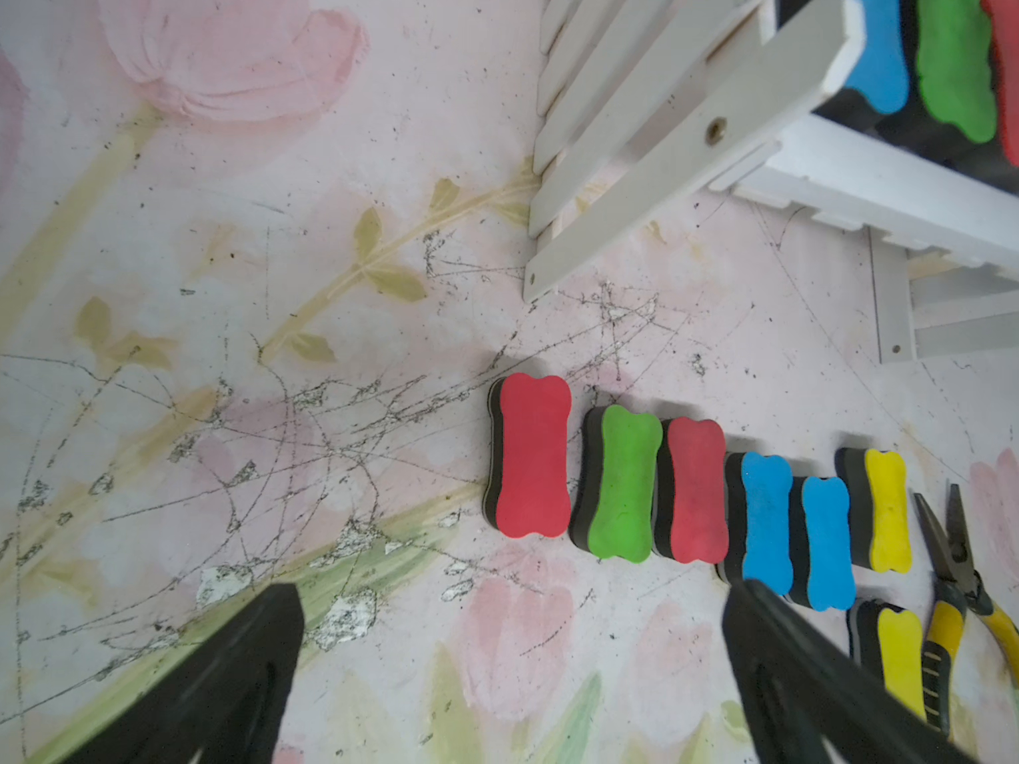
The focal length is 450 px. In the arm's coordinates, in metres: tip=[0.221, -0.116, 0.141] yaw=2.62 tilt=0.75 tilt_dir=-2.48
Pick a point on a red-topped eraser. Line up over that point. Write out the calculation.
Red-topped eraser: at (528, 499)
Going straight down, the gripper lands at: (424, 527)
Offset right in the image ≈ 0.045 m
Offset up in the image ≈ 0.012 m
Image right, in the arm's axes = (cos(yaw), sin(yaw)) = (cos(2.62), sin(2.62)) = (-0.867, 0.498)
Image up, in the arm's axes = (-sin(yaw), cos(yaw)) = (-0.498, -0.867)
Move = offset right · image right + offset up · image up = 0.045 · (-0.867, 0.498) + 0.012 · (-0.498, -0.867) = (-0.045, 0.012) m
New position = tip + move = (0.221, -0.116) + (-0.045, 0.012) = (0.176, -0.104) m
Length of the move = √((-0.045)² + 0.012²) = 0.047 m
Lined up before the move (within 0.02 m)? 0.047 ≥ 0.02, so no
